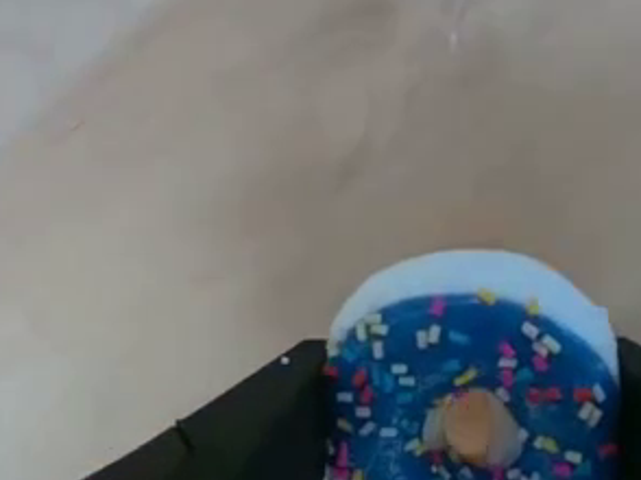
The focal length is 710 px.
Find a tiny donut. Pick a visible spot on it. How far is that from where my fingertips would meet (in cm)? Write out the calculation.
Where the fingertips would meet: at (469, 376), depth ≈ 11.0 cm
Tiny donut: at (474, 398), depth ≈ 9.2 cm
Ahead = object depth − fingertip depth = 9.2 − 11.0 = -1.8 cm
Right of the fingertips ≈ -0.1 cm
Down from the fingertips ≈ 0.0 cm
Distance = √(ahead² + right² + down²) = √((-1.8)² + (-0.1)² + 0.0²) = 1.8 cm
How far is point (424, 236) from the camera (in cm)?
11.6
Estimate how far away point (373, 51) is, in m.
0.110
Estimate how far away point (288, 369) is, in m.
0.093
